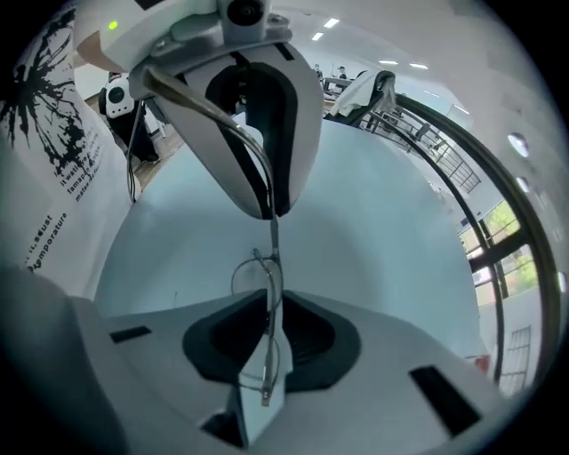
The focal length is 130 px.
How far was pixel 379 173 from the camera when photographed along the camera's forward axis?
0.281 meters

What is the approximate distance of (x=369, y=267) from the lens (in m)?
0.151

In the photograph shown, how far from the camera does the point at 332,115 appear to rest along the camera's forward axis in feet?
2.459

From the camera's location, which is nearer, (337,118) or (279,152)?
(279,152)

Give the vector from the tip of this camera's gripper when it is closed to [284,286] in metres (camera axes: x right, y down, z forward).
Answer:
(0.014, 0.011, 0.027)

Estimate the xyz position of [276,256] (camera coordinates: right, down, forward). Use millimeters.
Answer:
(-3, 35, 151)

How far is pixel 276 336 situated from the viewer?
0.119 m

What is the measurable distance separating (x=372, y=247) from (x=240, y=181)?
0.192 m

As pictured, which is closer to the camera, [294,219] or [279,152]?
[279,152]

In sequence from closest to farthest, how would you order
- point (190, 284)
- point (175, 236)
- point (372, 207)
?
point (190, 284) → point (175, 236) → point (372, 207)

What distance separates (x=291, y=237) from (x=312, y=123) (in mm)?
125

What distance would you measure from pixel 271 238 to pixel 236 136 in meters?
0.120

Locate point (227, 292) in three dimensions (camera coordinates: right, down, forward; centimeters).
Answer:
(-5.2, 6.8, 12.4)

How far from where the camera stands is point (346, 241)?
170 mm

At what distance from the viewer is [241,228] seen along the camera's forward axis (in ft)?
0.543

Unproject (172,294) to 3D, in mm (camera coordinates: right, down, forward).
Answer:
(-114, 74, 113)

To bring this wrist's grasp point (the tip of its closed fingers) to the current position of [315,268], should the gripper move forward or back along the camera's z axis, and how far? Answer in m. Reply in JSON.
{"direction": "forward", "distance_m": 0.040}

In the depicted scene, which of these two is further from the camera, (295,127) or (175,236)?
(175,236)

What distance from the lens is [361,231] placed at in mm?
180

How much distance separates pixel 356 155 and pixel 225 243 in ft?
1.290

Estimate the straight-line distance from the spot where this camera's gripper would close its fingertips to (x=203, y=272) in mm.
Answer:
79

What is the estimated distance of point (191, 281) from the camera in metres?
0.124

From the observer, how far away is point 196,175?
215 millimetres

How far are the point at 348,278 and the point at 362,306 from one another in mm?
36

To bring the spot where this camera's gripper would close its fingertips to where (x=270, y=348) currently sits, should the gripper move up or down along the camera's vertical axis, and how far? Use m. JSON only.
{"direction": "down", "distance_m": 0.064}

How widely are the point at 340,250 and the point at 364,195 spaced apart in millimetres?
141

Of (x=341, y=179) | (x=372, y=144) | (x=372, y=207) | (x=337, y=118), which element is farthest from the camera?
(x=337, y=118)
